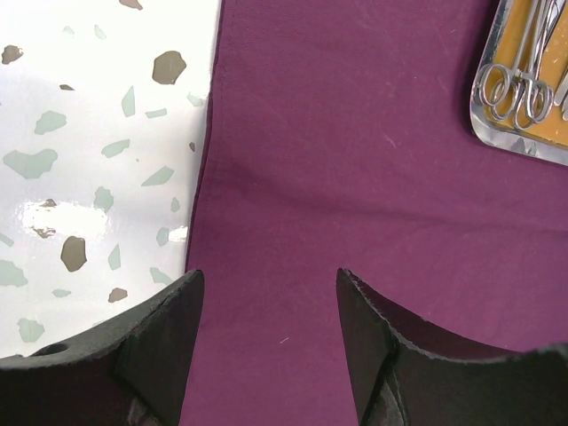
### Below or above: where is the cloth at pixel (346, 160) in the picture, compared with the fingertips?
Above

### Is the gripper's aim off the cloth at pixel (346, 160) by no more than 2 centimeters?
Nope

